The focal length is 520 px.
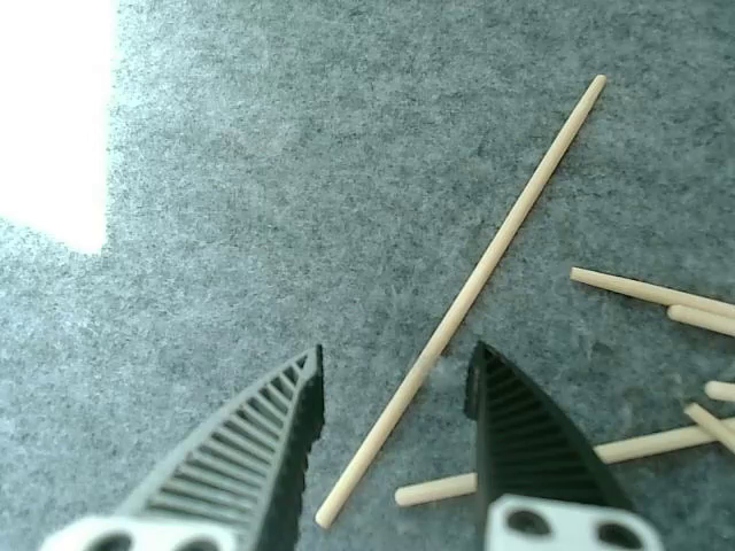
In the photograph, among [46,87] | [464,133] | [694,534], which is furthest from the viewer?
[46,87]

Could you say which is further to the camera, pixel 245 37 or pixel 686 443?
pixel 245 37

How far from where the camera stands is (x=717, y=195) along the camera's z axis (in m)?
0.191

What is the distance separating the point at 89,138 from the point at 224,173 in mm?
62

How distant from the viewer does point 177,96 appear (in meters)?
0.221

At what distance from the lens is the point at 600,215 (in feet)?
0.629

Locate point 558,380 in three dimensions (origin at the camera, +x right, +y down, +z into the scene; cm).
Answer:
(6.6, 3.5, 17.7)

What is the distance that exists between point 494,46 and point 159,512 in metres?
0.207

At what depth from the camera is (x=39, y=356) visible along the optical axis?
0.194 metres

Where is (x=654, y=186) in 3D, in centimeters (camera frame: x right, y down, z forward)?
(10.7, -3.4, 19.4)

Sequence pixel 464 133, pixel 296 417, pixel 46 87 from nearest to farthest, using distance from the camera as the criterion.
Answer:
pixel 296 417 < pixel 464 133 < pixel 46 87

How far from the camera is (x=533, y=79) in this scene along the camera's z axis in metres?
0.210

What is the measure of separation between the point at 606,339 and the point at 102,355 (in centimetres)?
18.1

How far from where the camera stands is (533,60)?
0.697ft

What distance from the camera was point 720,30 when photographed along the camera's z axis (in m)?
0.211

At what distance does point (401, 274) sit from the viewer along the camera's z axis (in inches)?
7.55

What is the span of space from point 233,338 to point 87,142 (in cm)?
10.7

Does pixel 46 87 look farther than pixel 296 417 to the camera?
Yes

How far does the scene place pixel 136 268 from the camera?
20.1 cm

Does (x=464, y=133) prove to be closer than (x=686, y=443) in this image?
No

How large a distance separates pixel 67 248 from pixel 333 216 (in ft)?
0.349

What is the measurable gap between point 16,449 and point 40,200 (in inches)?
3.83

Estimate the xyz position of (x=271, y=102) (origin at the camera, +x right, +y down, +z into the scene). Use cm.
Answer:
(-3.9, -7.3, 21.7)
